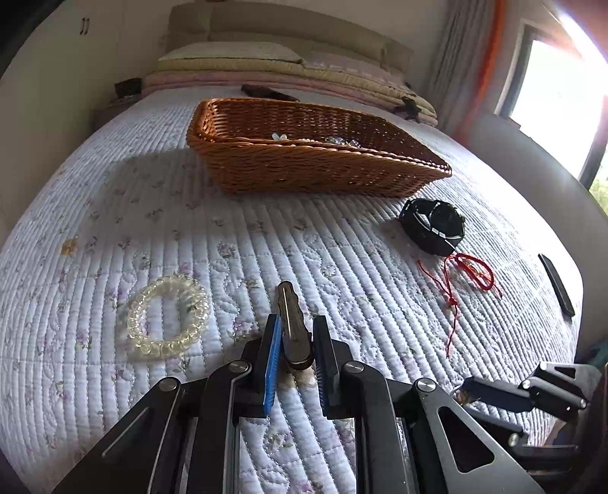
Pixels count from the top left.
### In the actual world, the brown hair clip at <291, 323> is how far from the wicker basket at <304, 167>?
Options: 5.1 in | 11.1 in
5.1 in

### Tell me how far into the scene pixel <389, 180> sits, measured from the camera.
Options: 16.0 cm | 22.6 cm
22.6 cm

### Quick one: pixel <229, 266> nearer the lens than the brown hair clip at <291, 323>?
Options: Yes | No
No

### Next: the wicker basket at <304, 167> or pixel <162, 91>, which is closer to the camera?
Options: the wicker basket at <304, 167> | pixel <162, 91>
the wicker basket at <304, 167>

